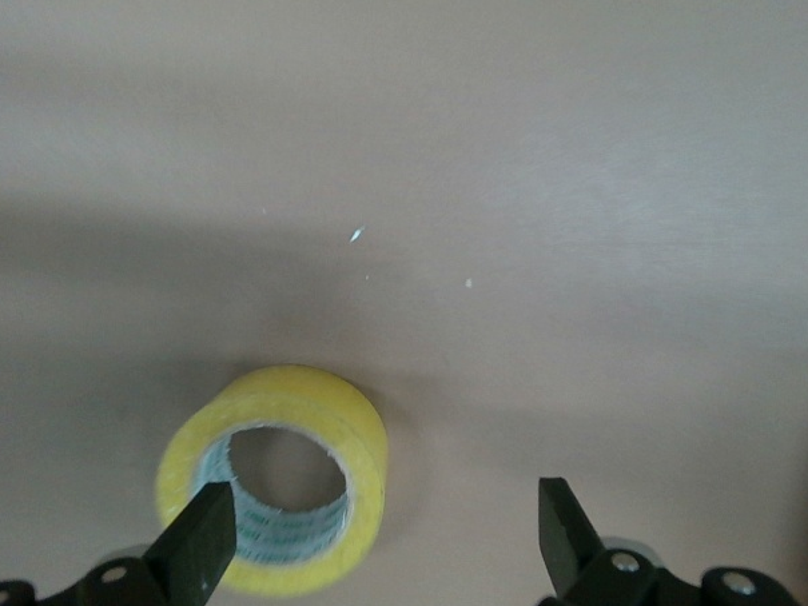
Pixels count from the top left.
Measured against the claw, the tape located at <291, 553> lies left.
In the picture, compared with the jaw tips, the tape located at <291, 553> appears lower.
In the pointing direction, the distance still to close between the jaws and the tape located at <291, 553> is 9 cm.
